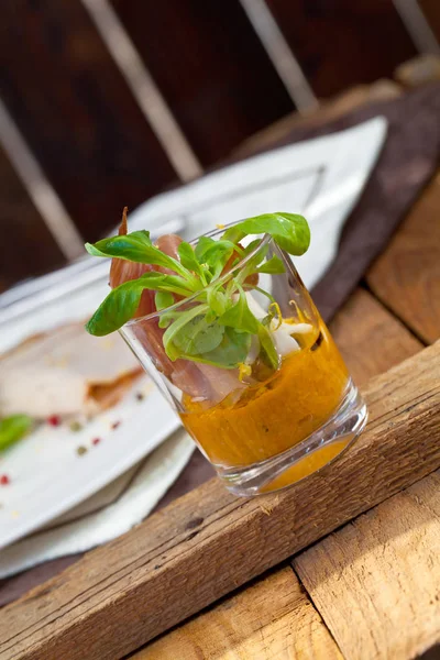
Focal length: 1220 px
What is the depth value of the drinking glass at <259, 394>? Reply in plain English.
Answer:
From where the picture was taken, the drinking glass at <259, 394> is about 0.359 meters away.
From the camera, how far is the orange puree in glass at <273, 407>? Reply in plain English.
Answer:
The picture puts the orange puree in glass at <273, 407> at a depth of 0.360 meters.
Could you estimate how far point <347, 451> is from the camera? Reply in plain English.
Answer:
From the viewpoint of this photo, point <347, 451> is 0.371 meters away.
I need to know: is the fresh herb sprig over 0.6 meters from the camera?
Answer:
no
